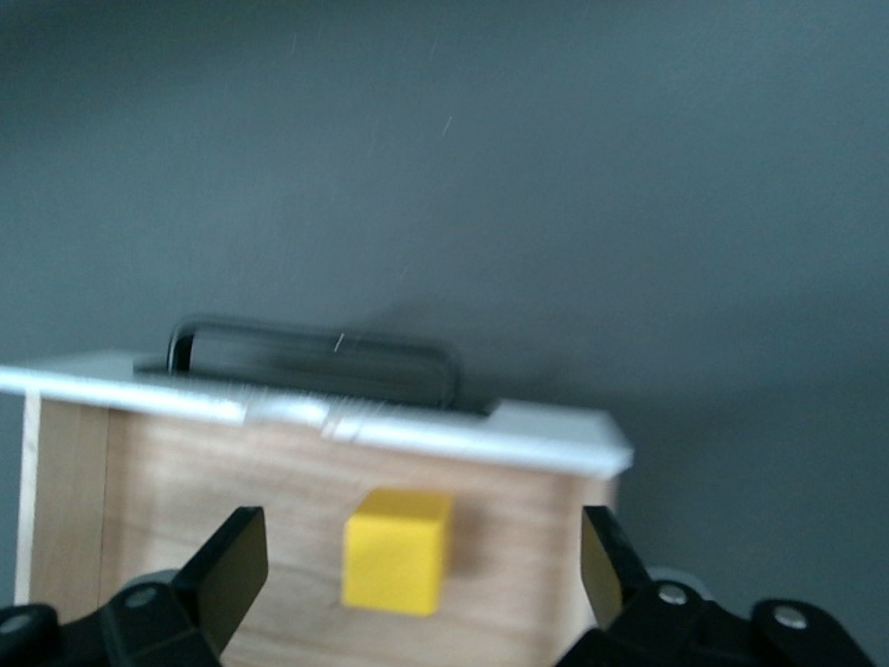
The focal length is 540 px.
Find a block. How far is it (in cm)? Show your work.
Location: (399, 549)
Edge pixels: (391, 611), (400, 489)
Size in the image = √((400 − 391)² + (611 − 489)²) = 122 px
Real size ≈ 6.4 cm
Depth = focal length × real size ÷ size in the image = 540 × 6.4 ÷ 122 = 28.3 cm
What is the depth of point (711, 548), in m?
0.414
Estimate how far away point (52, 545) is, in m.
0.303
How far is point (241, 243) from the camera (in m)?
0.423
